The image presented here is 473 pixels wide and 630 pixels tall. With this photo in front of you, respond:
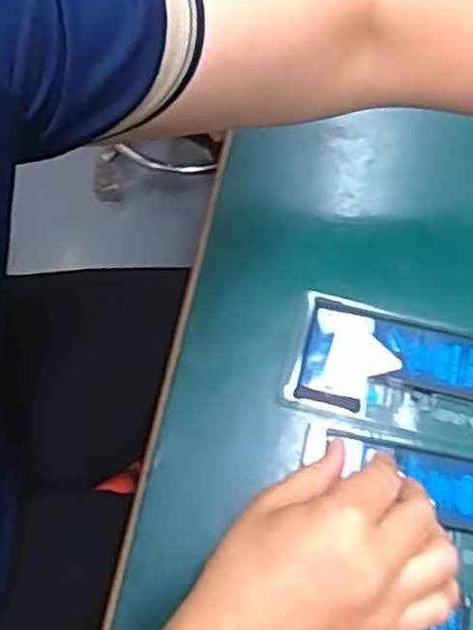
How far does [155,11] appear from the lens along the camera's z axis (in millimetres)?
277

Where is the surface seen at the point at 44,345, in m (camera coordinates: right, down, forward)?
(-0.170, 0.027, 0.661)

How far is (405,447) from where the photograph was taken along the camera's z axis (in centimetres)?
42.5

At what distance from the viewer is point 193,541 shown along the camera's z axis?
1.332 feet

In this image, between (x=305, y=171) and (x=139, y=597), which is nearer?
(x=139, y=597)

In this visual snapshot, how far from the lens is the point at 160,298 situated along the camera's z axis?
2.250 ft

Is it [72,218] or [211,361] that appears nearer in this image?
[211,361]

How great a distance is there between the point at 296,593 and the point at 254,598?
1.8 cm

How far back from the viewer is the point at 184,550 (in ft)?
1.33

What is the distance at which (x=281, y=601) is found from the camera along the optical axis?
12.45 inches

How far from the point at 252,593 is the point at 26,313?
1.342 ft

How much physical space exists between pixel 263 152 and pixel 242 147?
14 millimetres

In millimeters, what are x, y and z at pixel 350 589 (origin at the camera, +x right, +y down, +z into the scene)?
(49, 117, 316)

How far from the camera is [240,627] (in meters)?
0.32

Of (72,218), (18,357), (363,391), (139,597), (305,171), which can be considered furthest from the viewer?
(72,218)

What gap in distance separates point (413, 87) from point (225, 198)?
0.16m

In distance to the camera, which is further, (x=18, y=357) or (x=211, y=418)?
(x=18, y=357)

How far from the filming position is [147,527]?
412mm

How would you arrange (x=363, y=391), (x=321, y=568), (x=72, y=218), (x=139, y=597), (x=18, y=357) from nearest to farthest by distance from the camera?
(x=321, y=568) < (x=139, y=597) < (x=363, y=391) < (x=18, y=357) < (x=72, y=218)

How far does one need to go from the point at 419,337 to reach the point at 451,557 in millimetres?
145

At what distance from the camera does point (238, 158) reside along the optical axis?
490mm

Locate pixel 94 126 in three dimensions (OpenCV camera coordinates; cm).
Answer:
(-5.6, -7.5, 29.6)

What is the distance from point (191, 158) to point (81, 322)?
582 mm
